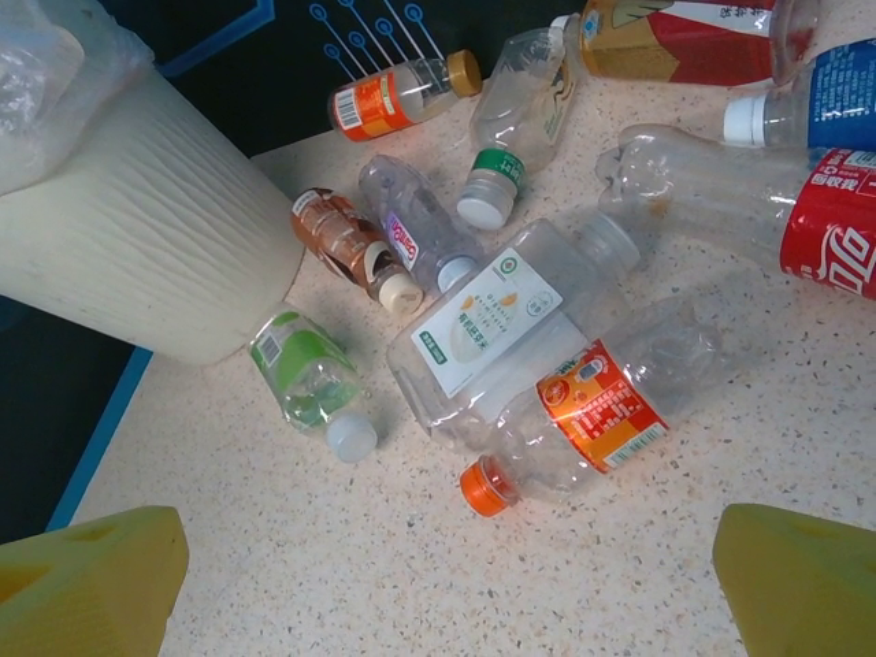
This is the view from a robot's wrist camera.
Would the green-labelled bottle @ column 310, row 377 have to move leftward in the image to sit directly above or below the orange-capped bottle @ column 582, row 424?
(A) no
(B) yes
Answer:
A
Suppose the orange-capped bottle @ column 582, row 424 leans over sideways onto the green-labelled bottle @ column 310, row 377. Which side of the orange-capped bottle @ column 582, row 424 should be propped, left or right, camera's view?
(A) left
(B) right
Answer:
A
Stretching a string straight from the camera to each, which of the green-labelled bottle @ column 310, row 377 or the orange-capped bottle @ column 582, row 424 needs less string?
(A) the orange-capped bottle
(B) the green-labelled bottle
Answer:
A
